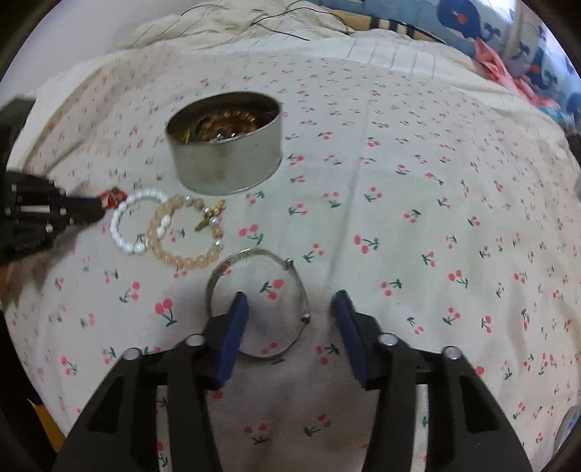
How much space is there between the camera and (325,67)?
31.0 centimetres

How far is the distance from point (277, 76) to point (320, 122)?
0.564 ft

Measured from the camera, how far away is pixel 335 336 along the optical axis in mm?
107

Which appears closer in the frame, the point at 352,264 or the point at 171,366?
the point at 171,366

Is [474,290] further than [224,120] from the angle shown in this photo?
No

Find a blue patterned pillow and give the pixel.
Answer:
[502, 33]

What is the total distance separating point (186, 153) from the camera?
0.441ft

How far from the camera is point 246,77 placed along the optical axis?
287 millimetres

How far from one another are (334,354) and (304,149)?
0.538 feet

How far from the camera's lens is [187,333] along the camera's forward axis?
0.11 meters

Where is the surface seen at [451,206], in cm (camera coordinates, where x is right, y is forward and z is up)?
(12.9, 14.6, 3.0)

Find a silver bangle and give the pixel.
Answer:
(259,302)

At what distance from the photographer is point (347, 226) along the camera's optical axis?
5.63 inches

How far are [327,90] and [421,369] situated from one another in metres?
0.33

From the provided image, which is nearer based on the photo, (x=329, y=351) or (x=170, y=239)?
(x=329, y=351)

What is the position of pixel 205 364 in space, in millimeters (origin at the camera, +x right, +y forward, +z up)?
(-30, 66, -42)

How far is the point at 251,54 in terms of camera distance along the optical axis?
1.267 feet

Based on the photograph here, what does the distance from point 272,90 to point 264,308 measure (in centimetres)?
28.8

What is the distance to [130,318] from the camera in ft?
0.35
